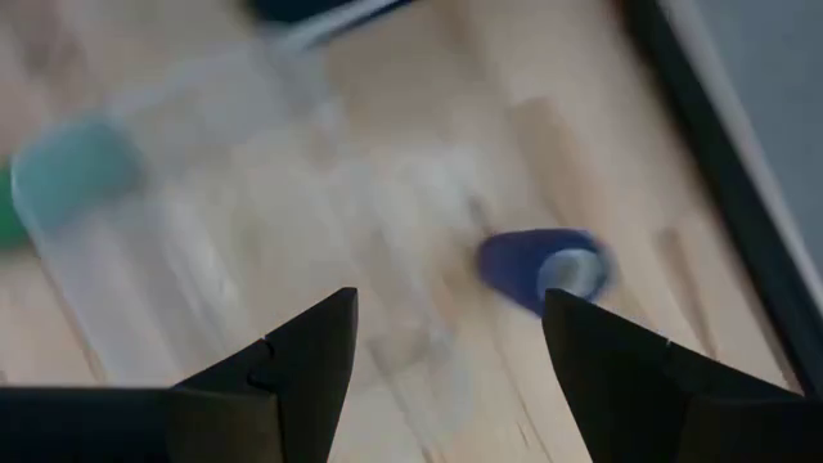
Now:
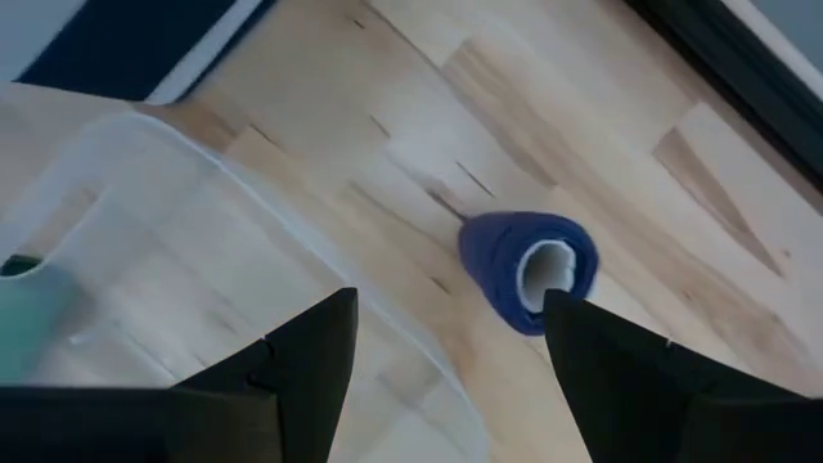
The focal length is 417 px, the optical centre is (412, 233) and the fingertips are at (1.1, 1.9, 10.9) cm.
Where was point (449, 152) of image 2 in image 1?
[496, 177]
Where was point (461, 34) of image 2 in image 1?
[542, 90]
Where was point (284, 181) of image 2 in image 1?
[356, 148]
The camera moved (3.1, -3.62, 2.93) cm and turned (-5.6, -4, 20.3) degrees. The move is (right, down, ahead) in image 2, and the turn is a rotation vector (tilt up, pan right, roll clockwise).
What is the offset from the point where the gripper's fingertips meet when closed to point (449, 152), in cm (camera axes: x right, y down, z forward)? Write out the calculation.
Match in image 1: (496, 177)
Lens distortion: small
With the camera's turn undone = (496, 177) rotated by (5.6, 4, -20.3) degrees = (495, 102)
Shift in y = 102 - 152 = -50 px
Pixels from centre = 102 - 233 = -131 px
Depth = (focal length · move down - pixels from centre · move ahead) / shift = (417 · (-3.62) - (-131) · 2.93) / (-50) = (-1509.54 - (-383.83)) / (-50) = -1125.71 / (-50) = 22.5 cm
Right of the camera = (x - centre x) · depth / focal length = (449 - 412) · 22.5 / 417 = 2.0 cm
Down from the camera = (y - centre y) · depth / focal length = (152 - 233) · 22.5 / 417 = -4.4 cm
From the fingertips = (right, down, depth) - fingertips = (2.0, -4.4, 22.5) - (1.1, 1.9, 10.9) = (0.9, -6.3, 11.6) cm
Would closing now pinch that exact spot? no
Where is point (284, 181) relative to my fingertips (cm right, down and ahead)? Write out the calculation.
Match in image 1: (356, 148)
Lens distortion: small
With the camera's turn undone = (356, 148) rotated by (5.6, 4, -20.3) degrees = (350, 127)
Shift in x = 350 - 284 = 66 px
Pixels from centre = 350 - 412 = -62 px
Depth = (focal length · move right - pixels from centre · move ahead) / shift = (417 · 3.1 - (-62) · 2.93) / 66 = (1292.7 - (-181.66)) / 66 = 1474.36 / 66 = 22.3 cm
Right of the camera = (x - centre x) · depth / focal length = (284 - 412) · 22.3 / 417 = -6.8 cm
Down from the camera = (y - centre y) · depth / focal length = (181 - 233) · 22.3 / 417 = -2.8 cm
From the fingertips = (right, down, depth) - fingertips = (-6.8, -2.8, 22.3) - (1.1, 1.9, 10.9) = (-7.9, -4.7, 11.4) cm
Would closing now pinch that exact spot? no
